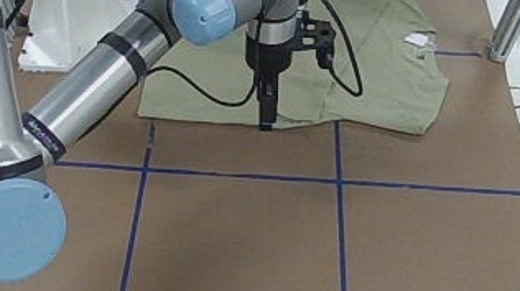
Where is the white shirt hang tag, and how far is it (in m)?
(415, 38), 1.473 m
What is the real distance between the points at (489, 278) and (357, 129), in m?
0.407
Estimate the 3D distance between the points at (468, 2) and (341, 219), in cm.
77.0
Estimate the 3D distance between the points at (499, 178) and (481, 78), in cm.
28.8
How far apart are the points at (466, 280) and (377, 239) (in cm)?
17.3
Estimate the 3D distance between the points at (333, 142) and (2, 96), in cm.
80.9
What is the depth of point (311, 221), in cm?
117.9
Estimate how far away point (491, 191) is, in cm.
122.2
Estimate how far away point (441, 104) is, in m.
1.352
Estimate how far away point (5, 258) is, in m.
0.637
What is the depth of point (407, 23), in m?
1.502
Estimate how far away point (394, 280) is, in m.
1.108
